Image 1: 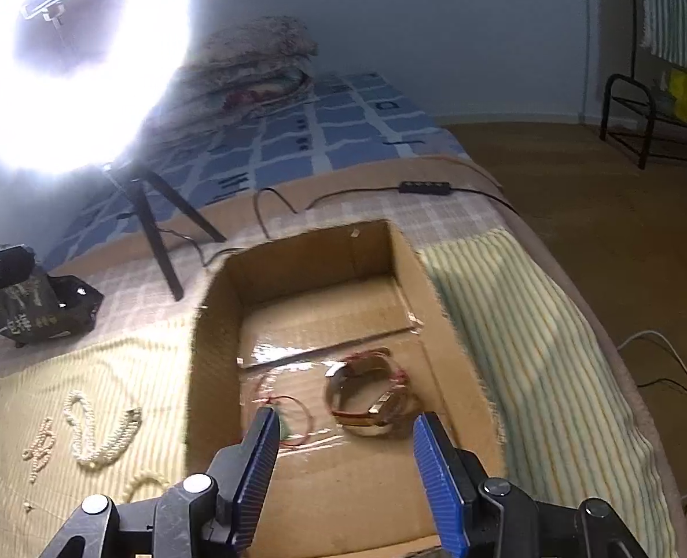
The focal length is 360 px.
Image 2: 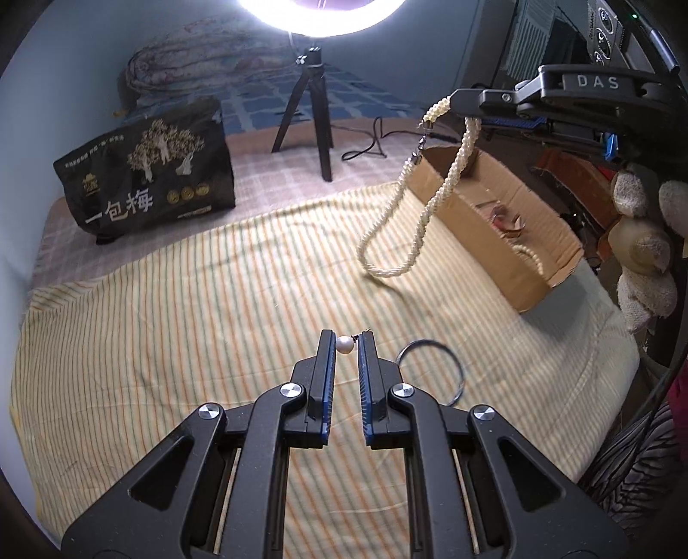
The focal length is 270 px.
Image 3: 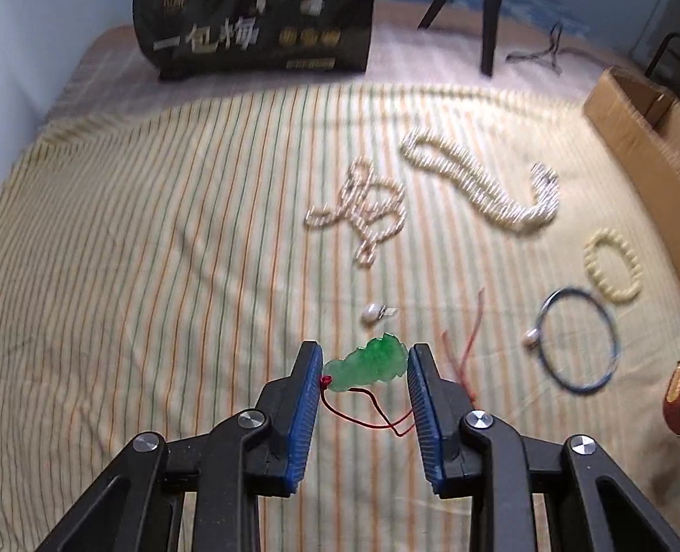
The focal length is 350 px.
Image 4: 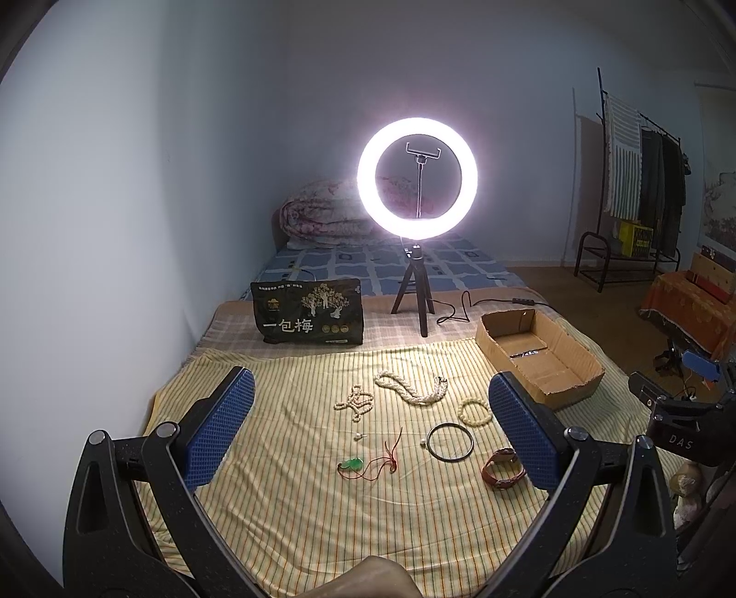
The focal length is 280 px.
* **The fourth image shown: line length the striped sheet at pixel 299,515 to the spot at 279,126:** 167 centimetres
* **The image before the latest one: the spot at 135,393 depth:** 17 centimetres
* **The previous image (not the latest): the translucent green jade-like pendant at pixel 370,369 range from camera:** 12 centimetres
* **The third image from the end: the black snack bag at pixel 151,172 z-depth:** 23 centimetres
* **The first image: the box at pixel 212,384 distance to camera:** 24 centimetres
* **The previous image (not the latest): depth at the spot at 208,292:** 20 centimetres
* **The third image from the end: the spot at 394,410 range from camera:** 7 centimetres
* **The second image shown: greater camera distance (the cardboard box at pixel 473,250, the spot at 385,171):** the spot at 385,171
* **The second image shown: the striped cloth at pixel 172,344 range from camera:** 20 centimetres
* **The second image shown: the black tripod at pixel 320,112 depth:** 33 centimetres
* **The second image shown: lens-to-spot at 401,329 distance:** 24 centimetres
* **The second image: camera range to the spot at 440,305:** 27 centimetres
